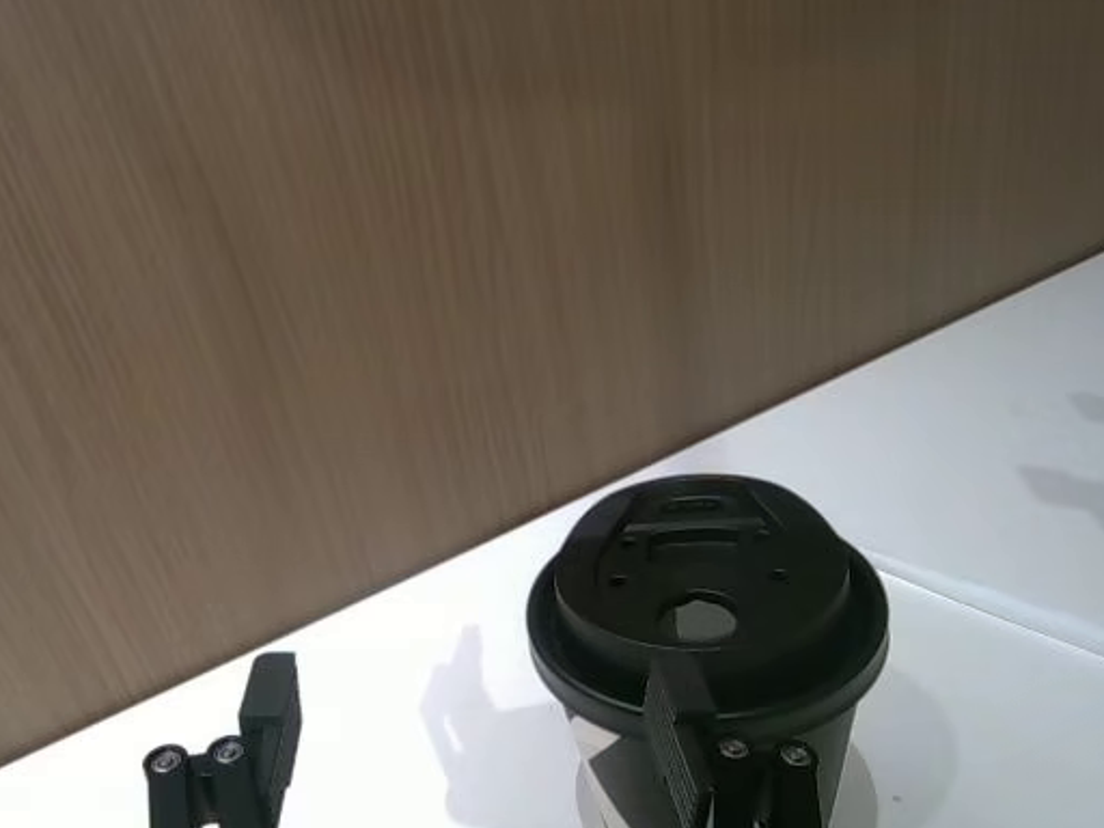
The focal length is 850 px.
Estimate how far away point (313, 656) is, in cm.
38.7
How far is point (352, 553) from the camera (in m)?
0.394
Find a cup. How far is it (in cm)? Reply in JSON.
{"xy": [708, 630], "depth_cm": 19.5}
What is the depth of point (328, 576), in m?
0.395
